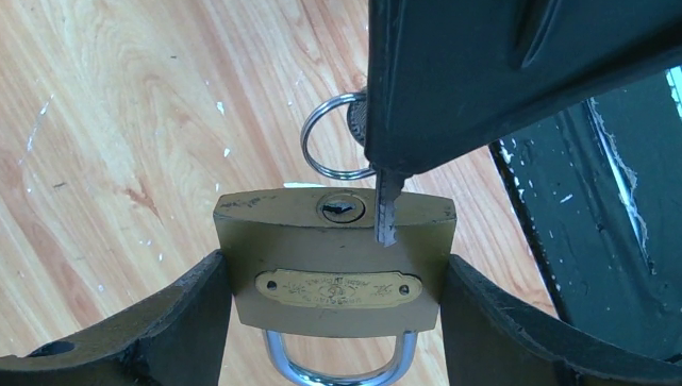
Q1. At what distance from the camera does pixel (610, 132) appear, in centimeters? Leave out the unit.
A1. 29.3

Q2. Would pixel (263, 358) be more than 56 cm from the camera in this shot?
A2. No

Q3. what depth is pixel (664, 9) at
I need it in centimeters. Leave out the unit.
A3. 6.1

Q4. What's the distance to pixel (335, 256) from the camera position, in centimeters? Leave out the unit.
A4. 12.9

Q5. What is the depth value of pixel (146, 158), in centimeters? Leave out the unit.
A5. 26.9

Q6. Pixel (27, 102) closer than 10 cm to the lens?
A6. No

